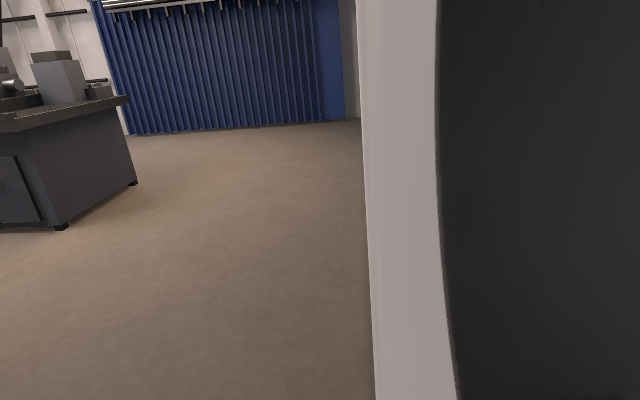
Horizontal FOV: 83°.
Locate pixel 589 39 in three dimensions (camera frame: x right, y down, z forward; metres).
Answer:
(0.121, -0.072, 0.163)

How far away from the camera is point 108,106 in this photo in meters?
3.19

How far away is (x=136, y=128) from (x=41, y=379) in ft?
17.76

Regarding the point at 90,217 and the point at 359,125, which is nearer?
the point at 90,217

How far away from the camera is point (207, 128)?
628.7cm

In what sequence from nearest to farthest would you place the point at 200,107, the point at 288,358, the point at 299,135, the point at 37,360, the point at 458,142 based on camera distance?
the point at 458,142 → the point at 288,358 → the point at 37,360 → the point at 299,135 → the point at 200,107

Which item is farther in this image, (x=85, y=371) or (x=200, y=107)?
(x=200, y=107)

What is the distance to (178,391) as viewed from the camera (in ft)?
4.29

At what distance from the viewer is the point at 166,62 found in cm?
559.3

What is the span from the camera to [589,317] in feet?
0.57

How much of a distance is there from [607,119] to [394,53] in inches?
6.48

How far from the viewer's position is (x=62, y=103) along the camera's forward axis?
3125mm

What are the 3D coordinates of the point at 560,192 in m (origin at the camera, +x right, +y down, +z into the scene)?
(0.128, -0.004, 0.194)

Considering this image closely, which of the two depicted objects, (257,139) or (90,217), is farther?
(257,139)

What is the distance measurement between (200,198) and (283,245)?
4.074ft

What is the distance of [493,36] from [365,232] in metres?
2.04

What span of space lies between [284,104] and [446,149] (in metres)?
5.54

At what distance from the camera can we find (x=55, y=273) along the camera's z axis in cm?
216.9

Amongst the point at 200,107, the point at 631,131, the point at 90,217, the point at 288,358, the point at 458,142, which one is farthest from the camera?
the point at 200,107

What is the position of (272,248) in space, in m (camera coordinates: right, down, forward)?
(-0.289, 0.295, 2.206)

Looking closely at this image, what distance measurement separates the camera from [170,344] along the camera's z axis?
1531mm

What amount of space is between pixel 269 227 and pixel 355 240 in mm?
627

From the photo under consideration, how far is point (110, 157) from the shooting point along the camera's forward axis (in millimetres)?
3297
